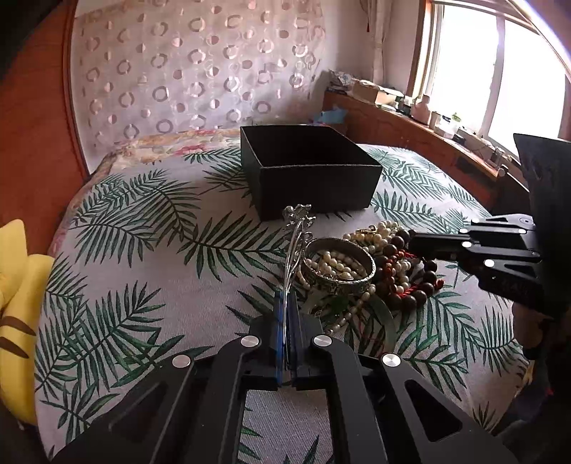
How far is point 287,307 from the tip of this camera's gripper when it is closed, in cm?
2.7

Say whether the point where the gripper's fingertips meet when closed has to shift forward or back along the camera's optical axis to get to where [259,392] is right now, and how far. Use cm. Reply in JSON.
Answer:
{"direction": "back", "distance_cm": 2.4}

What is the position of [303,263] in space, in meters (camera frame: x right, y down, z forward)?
(0.013, 0.014, 0.152)

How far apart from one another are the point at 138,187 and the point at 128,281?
0.156 meters

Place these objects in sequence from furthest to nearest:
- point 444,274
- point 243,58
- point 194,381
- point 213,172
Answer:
point 243,58 > point 213,172 > point 444,274 > point 194,381

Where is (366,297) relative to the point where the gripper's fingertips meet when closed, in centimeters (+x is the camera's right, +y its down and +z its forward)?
(5.9, 0.4, 1.7)

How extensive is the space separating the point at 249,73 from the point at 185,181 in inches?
76.30

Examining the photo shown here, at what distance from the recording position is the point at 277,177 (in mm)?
174

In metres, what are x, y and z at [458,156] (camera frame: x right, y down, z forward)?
(1.029, -0.516, 0.921)

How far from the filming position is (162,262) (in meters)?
0.164

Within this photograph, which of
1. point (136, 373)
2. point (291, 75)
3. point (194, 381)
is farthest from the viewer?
point (291, 75)

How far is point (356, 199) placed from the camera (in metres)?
0.223

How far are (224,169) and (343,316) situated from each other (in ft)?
0.768

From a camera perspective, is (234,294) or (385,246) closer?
(234,294)

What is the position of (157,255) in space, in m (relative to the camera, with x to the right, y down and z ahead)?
(-0.111, 0.011, 0.169)

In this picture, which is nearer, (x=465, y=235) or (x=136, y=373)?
(x=136, y=373)

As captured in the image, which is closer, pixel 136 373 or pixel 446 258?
pixel 136 373

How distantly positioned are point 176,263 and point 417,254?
195mm

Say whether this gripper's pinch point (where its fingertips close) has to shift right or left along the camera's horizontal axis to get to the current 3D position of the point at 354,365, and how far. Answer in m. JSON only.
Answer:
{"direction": "right", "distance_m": 0.023}

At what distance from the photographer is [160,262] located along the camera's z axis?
164mm

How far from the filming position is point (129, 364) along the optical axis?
102 mm

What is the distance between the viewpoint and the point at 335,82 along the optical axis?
5.719 feet

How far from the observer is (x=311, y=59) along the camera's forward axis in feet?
5.083

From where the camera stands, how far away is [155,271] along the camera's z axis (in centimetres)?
15.7

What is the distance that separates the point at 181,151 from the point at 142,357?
3.724ft

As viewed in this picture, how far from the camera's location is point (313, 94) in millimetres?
1842

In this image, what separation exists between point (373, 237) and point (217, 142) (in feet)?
3.764
